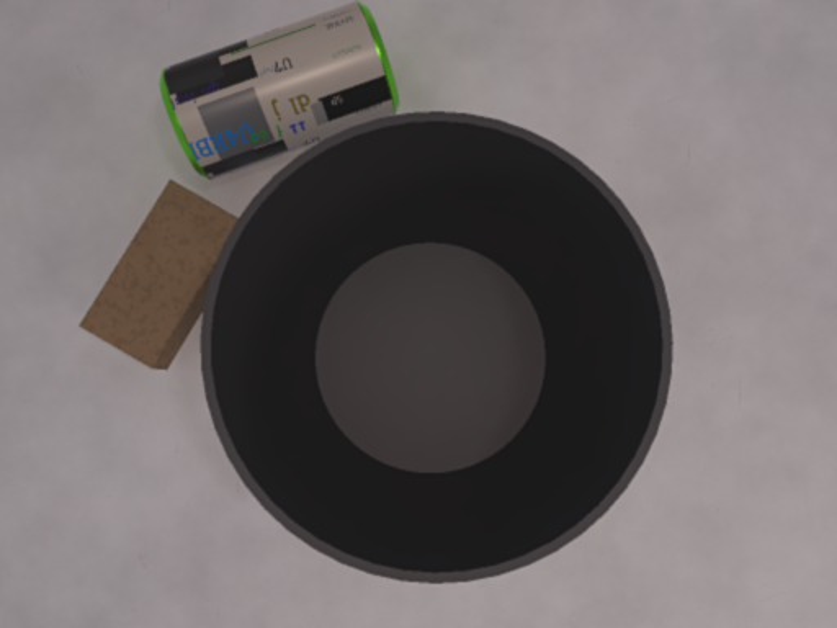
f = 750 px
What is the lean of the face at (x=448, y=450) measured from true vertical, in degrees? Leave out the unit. 90
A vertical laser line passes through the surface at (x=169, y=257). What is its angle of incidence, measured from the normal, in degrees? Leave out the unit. 0
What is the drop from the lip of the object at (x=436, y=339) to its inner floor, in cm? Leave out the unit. 14.0
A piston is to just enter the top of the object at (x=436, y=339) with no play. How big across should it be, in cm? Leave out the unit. 18.6
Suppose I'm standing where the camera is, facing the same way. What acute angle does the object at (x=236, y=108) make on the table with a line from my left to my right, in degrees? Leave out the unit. 20
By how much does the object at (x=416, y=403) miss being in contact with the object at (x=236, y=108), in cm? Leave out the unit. 5.1
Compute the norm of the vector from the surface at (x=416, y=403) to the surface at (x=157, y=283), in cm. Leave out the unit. 16.3
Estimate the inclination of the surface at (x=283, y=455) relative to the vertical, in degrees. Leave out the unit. 8
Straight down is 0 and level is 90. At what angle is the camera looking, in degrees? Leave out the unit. 6
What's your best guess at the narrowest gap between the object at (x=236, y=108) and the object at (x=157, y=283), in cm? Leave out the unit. 1.0
